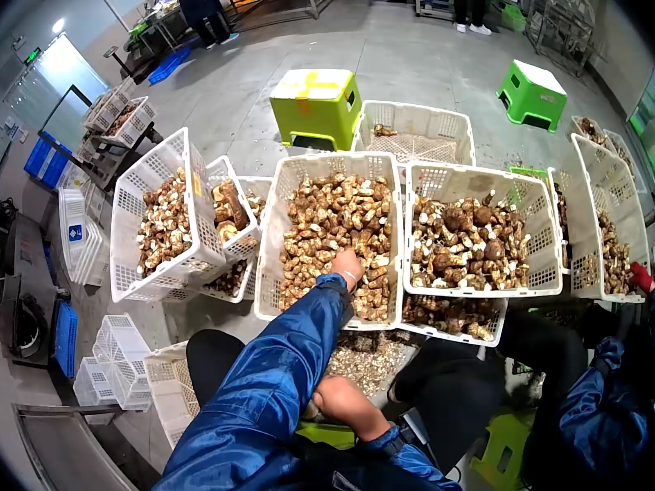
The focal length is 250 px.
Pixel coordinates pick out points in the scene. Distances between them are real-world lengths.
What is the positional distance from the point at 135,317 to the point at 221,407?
1436 millimetres

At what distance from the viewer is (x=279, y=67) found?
1678 millimetres

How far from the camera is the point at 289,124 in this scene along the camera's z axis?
109.7cm

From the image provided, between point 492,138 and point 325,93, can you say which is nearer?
point 325,93

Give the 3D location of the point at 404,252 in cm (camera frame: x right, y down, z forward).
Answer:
(18.2, 1.7, 57.1)

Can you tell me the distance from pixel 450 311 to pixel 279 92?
1101mm

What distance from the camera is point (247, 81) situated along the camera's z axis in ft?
5.49

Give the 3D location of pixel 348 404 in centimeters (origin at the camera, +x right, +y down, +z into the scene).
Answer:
(3.6, 25.2, 34.0)

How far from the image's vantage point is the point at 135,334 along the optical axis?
3.324ft

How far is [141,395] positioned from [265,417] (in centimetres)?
127.0

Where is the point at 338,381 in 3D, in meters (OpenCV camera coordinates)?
(0.020, 0.230, 0.378)

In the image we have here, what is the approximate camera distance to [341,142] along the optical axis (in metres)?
1.05

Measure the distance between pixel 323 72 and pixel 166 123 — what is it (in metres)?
1.71

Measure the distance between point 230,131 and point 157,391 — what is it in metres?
1.51

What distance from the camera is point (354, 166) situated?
0.75 meters

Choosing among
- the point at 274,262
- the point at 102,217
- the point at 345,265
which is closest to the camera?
the point at 345,265

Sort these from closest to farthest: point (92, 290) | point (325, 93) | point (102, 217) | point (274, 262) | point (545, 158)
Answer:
point (274, 262), point (325, 93), point (545, 158), point (92, 290), point (102, 217)

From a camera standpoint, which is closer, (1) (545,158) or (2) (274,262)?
(2) (274,262)

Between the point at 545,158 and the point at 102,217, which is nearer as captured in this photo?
the point at 545,158

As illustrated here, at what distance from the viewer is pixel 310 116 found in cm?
97.6

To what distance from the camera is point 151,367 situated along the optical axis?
823 millimetres

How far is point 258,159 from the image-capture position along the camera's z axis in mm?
1239

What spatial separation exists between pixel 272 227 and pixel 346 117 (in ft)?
1.98
